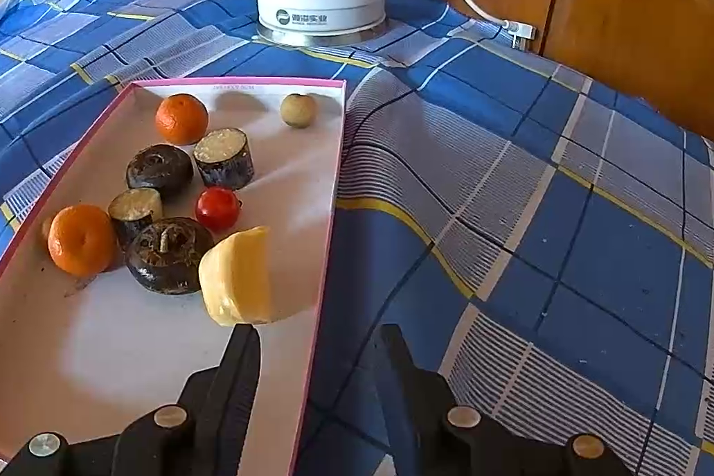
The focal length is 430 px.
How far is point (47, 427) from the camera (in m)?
0.164
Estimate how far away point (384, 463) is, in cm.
16.0
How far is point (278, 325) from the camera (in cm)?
20.9
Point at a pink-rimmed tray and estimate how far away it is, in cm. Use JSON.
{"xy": [53, 352], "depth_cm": 19.4}
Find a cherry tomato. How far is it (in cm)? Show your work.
Position in the image: (219, 205)
Edge pixels: (196, 203), (238, 214)
Size in the image = sqrt((238 - 196)**2 + (214 - 203)**2) = 43 px
Physical size ~ 2.5 cm
Distance = focal length * physical size / size in the image = 430 * 2.5 / 43 = 25.0 cm
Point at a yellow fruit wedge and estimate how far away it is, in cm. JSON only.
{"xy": [234, 277], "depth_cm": 18.7}
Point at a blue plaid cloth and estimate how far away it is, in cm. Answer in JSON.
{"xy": [588, 268], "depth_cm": 23.5}
